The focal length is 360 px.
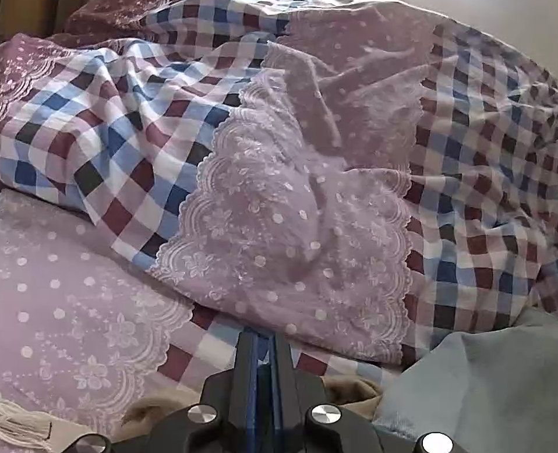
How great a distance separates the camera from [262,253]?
300 millimetres

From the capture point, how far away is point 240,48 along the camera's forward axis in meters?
0.45

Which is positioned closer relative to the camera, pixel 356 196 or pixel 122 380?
pixel 122 380

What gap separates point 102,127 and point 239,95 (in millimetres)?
152

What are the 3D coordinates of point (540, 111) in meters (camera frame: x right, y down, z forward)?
(0.421, -0.192, 0.444)

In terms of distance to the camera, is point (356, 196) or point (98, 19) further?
point (98, 19)

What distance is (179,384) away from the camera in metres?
0.23

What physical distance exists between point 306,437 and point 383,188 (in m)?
0.35

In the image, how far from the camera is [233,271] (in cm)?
29.3

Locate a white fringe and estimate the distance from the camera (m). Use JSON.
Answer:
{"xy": [16, 421], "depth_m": 0.157}

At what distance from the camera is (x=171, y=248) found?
30.3 cm

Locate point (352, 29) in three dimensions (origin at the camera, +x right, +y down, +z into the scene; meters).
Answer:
(0.106, -0.280, 0.449)

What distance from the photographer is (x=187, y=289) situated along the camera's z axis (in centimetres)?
28.3

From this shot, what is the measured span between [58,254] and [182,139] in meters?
0.16

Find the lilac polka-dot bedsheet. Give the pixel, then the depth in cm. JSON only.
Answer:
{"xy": [4, 314], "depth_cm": 21.0}

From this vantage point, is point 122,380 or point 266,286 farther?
point 266,286

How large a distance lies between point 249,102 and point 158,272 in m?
0.21

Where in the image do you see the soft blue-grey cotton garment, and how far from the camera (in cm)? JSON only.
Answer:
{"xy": [528, 389], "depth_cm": 25.5}

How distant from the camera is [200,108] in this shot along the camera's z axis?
0.35 m

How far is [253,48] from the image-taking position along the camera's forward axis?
0.44 meters
